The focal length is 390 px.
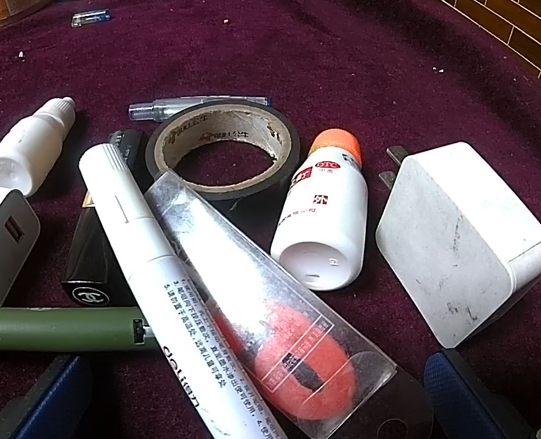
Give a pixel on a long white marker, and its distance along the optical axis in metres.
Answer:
[213,332], 0.085 metres

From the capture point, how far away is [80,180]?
153 mm

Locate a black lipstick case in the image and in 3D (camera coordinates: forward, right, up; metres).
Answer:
[92,262], at (0.109, -0.053, -0.013)

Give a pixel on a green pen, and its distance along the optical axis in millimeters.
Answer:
(34,329), 90 millimeters

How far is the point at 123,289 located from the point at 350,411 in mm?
75

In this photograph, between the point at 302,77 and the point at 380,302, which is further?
the point at 302,77

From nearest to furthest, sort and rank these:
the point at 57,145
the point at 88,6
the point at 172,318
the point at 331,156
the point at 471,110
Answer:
1. the point at 172,318
2. the point at 331,156
3. the point at 57,145
4. the point at 471,110
5. the point at 88,6

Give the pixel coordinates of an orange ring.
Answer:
(296, 332)

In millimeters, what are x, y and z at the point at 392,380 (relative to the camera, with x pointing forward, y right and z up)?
(84, 29, -38)

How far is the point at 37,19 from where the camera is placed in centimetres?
27.9

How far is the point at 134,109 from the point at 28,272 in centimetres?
8.9

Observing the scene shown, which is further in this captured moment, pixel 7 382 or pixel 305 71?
pixel 305 71

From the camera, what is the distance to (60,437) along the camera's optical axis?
76 mm

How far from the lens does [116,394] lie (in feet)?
0.326

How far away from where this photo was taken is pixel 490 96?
190 mm

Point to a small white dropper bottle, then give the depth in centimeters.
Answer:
[31, 144], 13.6 centimeters

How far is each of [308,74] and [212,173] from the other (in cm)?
9.0

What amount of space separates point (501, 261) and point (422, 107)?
0.130 meters

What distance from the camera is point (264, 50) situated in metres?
0.221

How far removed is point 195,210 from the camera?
0.347 ft

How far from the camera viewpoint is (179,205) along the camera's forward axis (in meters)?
0.107

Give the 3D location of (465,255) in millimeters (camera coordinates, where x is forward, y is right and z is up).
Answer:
(92, 50, -9)
